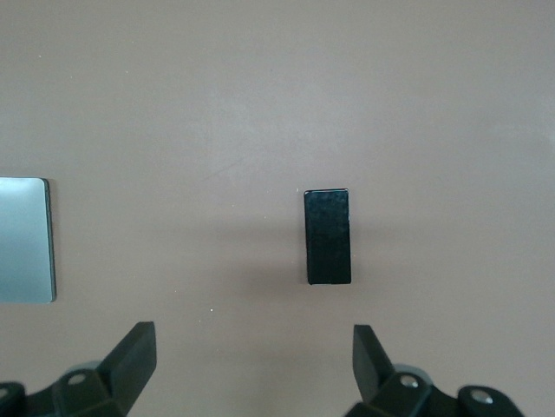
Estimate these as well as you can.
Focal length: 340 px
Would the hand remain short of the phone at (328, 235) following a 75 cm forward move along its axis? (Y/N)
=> N
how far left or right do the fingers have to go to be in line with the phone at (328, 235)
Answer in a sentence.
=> I'd say 9.3 cm right.
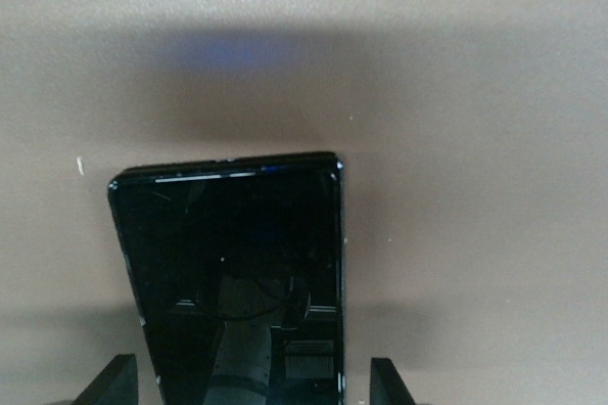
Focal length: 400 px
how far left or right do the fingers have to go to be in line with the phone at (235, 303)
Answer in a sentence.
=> I'd say 0.6 cm left.
